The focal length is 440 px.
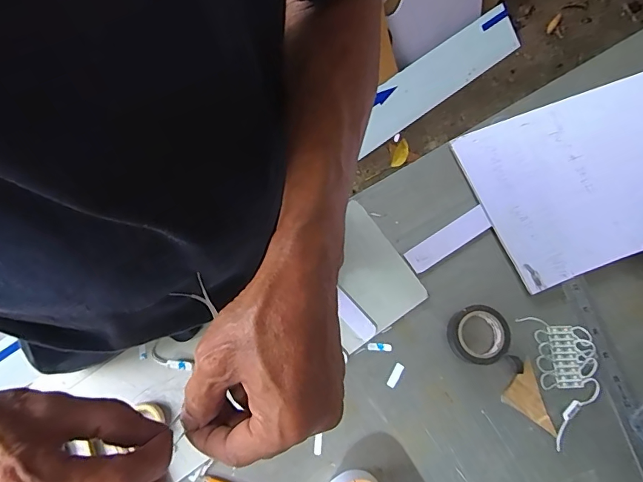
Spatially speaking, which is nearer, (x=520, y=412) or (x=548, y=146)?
(x=520, y=412)

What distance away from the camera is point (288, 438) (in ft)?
0.705

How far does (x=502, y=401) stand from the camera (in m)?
0.451

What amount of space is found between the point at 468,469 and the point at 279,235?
1.139ft

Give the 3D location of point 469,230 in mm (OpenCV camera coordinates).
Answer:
(170, -12, 501)

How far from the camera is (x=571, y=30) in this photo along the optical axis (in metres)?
1.505

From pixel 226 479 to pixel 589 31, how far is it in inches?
69.57

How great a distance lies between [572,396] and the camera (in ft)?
1.483

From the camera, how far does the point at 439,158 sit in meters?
0.541

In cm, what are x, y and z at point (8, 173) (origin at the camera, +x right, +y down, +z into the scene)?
(-13.7, -3.0, 19.1)

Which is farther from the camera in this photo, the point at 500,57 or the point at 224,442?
the point at 500,57

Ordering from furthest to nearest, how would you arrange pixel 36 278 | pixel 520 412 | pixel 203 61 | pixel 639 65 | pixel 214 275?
pixel 639 65
pixel 520 412
pixel 214 275
pixel 36 278
pixel 203 61

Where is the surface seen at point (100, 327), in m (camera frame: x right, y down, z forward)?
(-0.159, 0.062, 0.313)

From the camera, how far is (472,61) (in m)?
1.422

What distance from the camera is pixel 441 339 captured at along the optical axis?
46.5cm

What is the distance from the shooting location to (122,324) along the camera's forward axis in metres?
0.310

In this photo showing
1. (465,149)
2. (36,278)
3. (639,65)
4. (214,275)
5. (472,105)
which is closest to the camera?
(36,278)

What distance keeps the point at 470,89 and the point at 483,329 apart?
1214 mm

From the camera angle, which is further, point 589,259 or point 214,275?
point 589,259

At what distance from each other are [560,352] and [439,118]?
1.102 meters

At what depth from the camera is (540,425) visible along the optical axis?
445 mm

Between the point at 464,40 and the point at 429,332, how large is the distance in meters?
1.254

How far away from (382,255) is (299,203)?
10.19 inches
